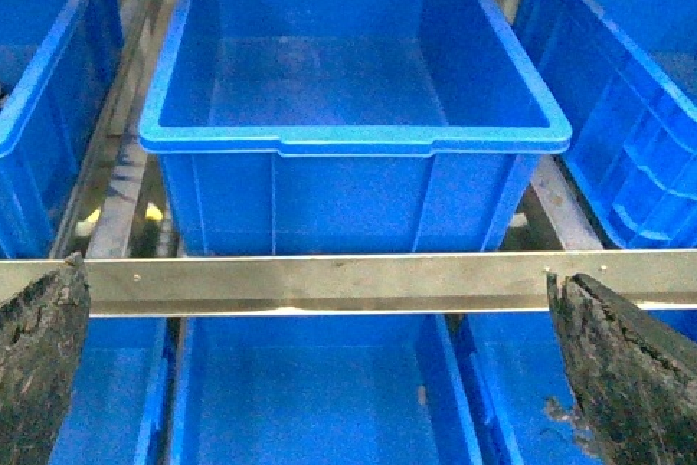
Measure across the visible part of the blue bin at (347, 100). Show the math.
Real span ≈ 33.1 cm
Edges: (150, 92), (547, 92)
Span in pixels = 547 - 150 = 397 px
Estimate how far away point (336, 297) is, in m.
0.51
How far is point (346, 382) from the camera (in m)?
0.85
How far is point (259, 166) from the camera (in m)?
0.46
